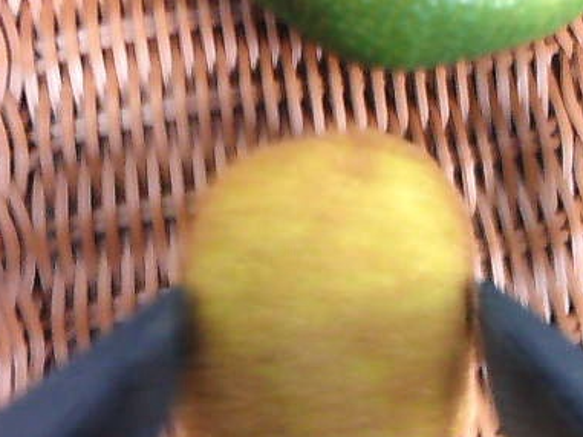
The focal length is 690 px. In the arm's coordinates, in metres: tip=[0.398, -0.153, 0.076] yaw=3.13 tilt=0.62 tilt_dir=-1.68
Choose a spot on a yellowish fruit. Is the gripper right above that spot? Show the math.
Yellowish fruit: pixel (329, 303)
Where the gripper would land: (338, 302)
Error right in the image ≈ -0.002 m
Error up in the image ≈ 0.000 m
Image right, in the arm's axes = (cos(yaw), sin(yaw)) = (cos(3.13), sin(3.13)) = (-1.000, 0.012)
Image up, in the arm's axes = (-sin(yaw), cos(yaw)) = (-0.012, -1.000)
Move = error right × image right + error up × image up = -0.002 × (-1.000, 0.012) + 0.000 × (-0.012, -1.000) = (0.002, 0.000) m
New position = tip + move = (0.398, -0.153) + (0.002, 0.000) = (0.400, -0.153) m
Length of the move = √(0.002² + 0.000²) = 0.002 m
Lined up (within 0.02 m)? 0.002 < 0.02, so yes
